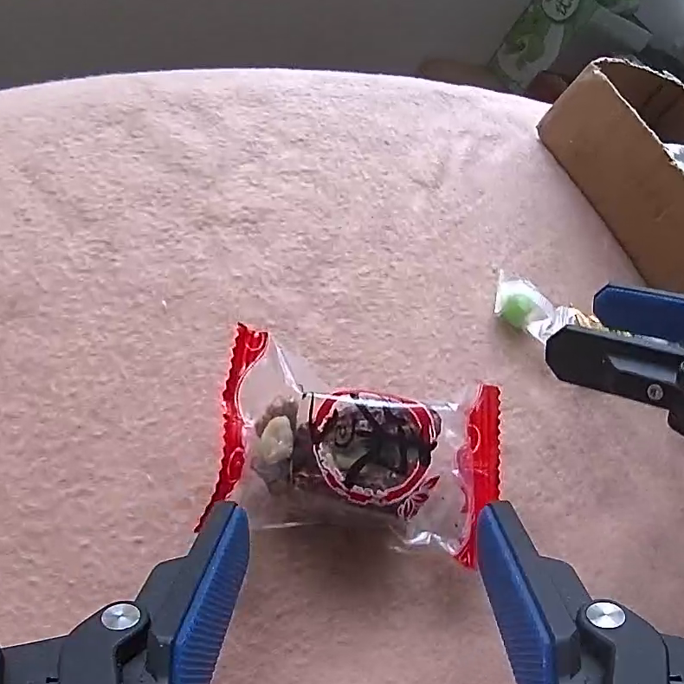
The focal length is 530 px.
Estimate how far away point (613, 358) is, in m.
0.15
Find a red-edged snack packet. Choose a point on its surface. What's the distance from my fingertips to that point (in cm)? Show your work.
Where the fingertips would meet: at (361, 514), depth ≈ 13.1 cm
Red-edged snack packet: at (308, 450), depth ≈ 12.6 cm
Ahead = object depth - fingertip depth = 12.6 - 13.1 = -0.5 cm
Right of the fingertips ≈ -1.3 cm
Down from the fingertips ≈ -1.7 cm
Distance = √(ahead² + right² + down²) = √((-0.5)² + (-1.3)² + (-1.7)²) = 2.2 cm
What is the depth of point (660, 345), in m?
0.14
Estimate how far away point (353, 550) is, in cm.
14.5
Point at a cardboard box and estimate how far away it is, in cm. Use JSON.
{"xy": [606, 130], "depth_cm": 24.6}
